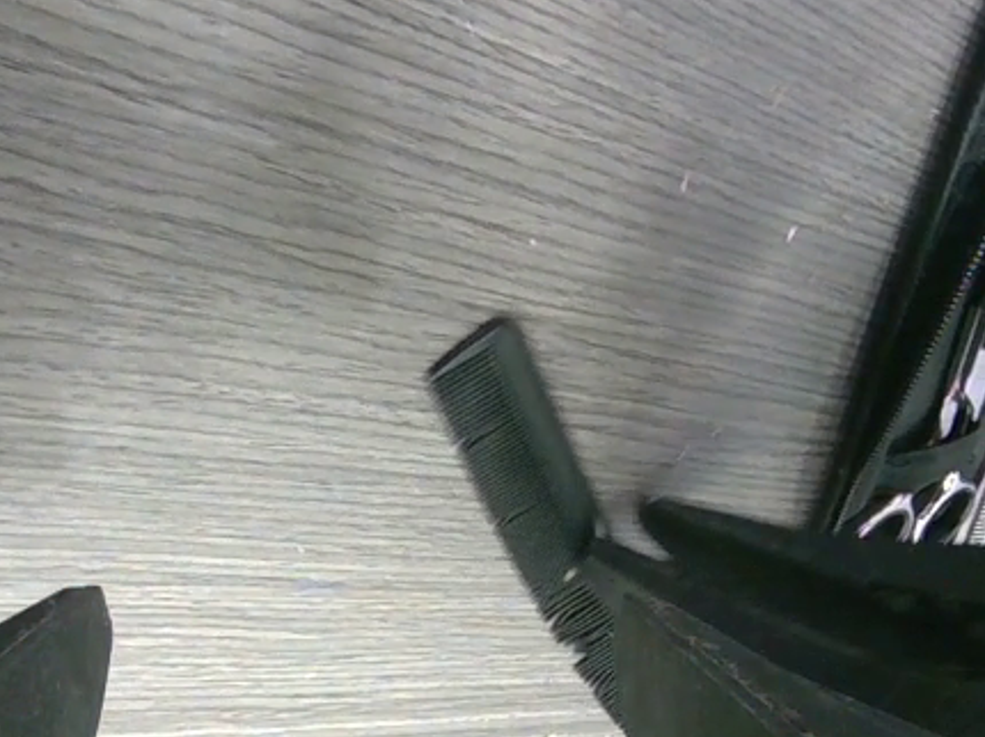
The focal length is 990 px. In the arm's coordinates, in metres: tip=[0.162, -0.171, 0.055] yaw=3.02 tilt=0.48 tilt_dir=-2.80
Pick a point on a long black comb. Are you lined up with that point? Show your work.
Long black comb: at (486, 383)
Spot straight below the gripper: (251, 449)
Error right in the picture ≈ 0.047 m
Error up in the picture ≈ 0.005 m
Picture right, in the arm's axes = (cos(yaw), sin(yaw)) = (cos(3.02), sin(3.02)) = (-0.993, 0.121)
Picture up, in the arm's axes = (-sin(yaw), cos(yaw)) = (-0.121, -0.993)
Move = error right × picture right + error up × picture up = 0.047 × (-0.993, 0.121) + 0.005 × (-0.121, -0.993) = (-0.047, 0.001) m
New position = tip + move = (0.162, -0.171) + (-0.047, 0.001) = (0.115, -0.170) m
Distance to move = √((-0.047)² + 0.001²) = 0.047 m
Lined up (within 0.02 m)? 0.047 ≥ 0.02, so no
